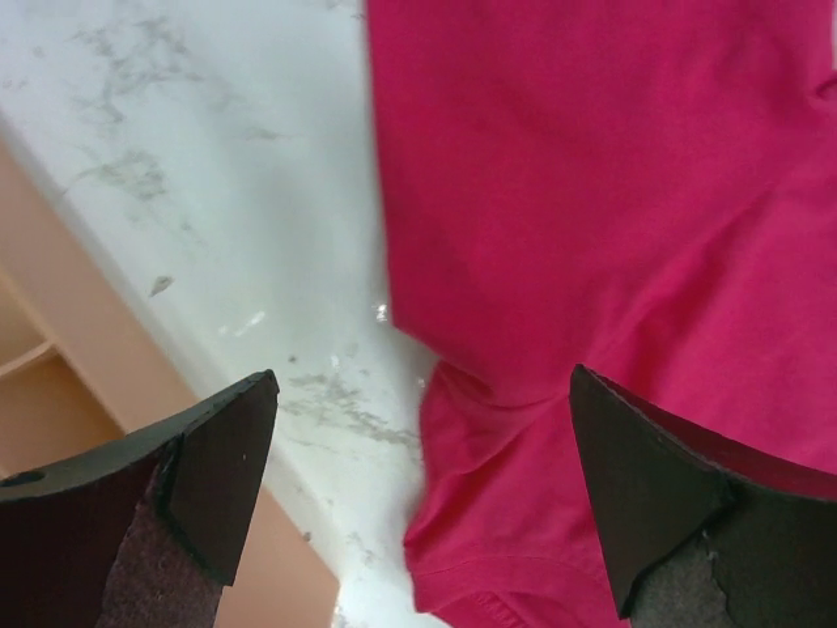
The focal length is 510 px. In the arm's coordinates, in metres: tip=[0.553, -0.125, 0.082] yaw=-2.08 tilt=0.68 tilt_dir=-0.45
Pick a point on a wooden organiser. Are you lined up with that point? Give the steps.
Wooden organiser: pixel (85, 376)
Spot straight below the gripper: (427, 339)
Offset right in the image ≈ -0.117 m
Offset up in the image ≈ -0.007 m
Image right, in the arm's axes = (cos(yaw), sin(yaw)) = (cos(-2.08), sin(-2.08)) = (-0.487, -0.873)
Image up, in the arm's axes = (-sin(yaw), cos(yaw)) = (0.873, -0.487)
Move = offset right × image right + offset up × image up = -0.117 × (-0.487, -0.873) + (-0.007) × (0.873, -0.487) = (0.051, 0.106) m
Goal = tip + move = (0.553, -0.125) + (0.051, 0.106) = (0.604, -0.019) m
Length of the move = √(0.051² + 0.106²) = 0.118 m
Lined up (within 0.02 m)? 0.118 ≥ 0.02, so no
